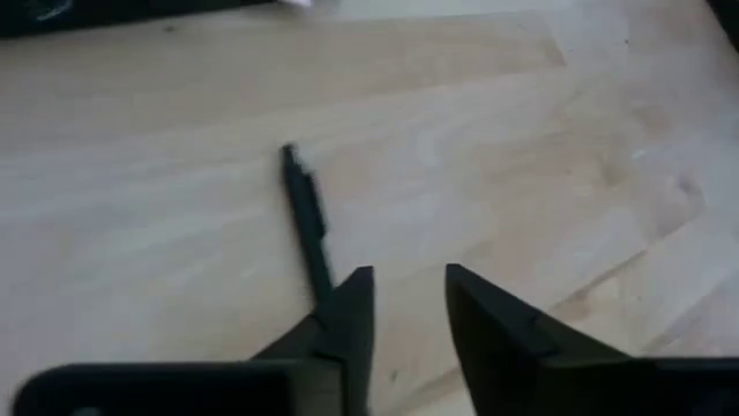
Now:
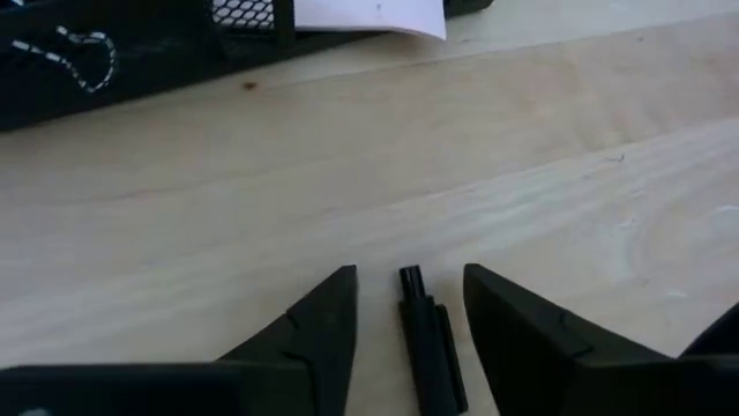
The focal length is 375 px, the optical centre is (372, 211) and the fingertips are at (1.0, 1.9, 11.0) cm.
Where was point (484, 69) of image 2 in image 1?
[341, 32]
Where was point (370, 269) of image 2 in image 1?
[257, 151]
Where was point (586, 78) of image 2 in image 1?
[416, 43]
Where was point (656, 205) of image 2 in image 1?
[459, 123]
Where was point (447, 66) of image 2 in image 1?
[315, 28]
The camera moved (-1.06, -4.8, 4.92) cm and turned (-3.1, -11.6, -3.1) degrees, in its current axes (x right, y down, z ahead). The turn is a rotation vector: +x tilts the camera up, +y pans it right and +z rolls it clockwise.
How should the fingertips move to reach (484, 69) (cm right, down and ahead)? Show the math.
In image 1: (341, 32)
Lens distortion: small
With the camera's turn undone = (341, 32) rotated by (3.1, 11.6, 3.1) degrees = (428, 6)
Shift in y = 6 - 69 = -63 px
Pixels from centre = 6 - 211 = -205 px
Depth = (focal length * move down - pixels from centre * move ahead) / shift = (375 * (-4.8) - (-205) * 4.92) / (-63) = (-1800 - (-1008.6)) / (-63) = -791.4 / (-63) = 12.6 cm
Right of the camera = (x - centre x) * depth / focal length = (484 - 372) * 12.6 / 375 = 3.8 cm
Down from the camera = (y - centre y) * depth / focal length = (69 - 211) * 12.6 / 375 = -4.8 cm
From the fingertips = (right, down, depth) - fingertips = (3.8, -4.8, 12.6) - (1.0, 1.9, 11.0) = (2.8, -6.7, 1.6) cm
Between the fingers? no
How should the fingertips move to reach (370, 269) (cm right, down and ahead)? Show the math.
In image 1: (257, 151)
Lens distortion: small
With the camera's turn undone = (257, 151) rotated by (3.1, 11.6, 3.1) degrees = (339, 129)
Shift in y = 129 - 269 = -140 px
Pixels from centre = 129 - 211 = -82 px
Depth = (focal length * move down - pixels from centre * move ahead) / shift = (375 * (-4.8) - (-82) * 4.92) / (-140) = (-1800 - (-403.44)) / (-140) = -1396.56 / (-140) = 10.0 cm
Right of the camera = (x - centre x) * depth / focal length = (370 - 372) * 10.0 / 375 = -0.1 cm
Down from the camera = (y - centre y) * depth / focal length = (269 - 211) * 10.0 / 375 = 1.5 cm
From the fingertips = (right, down, depth) - fingertips = (-0.1, 1.5, 10.0) - (1.0, 1.9, 11.0) = (-1.1, -0.4, -1.0) cm
Between the fingers? yes
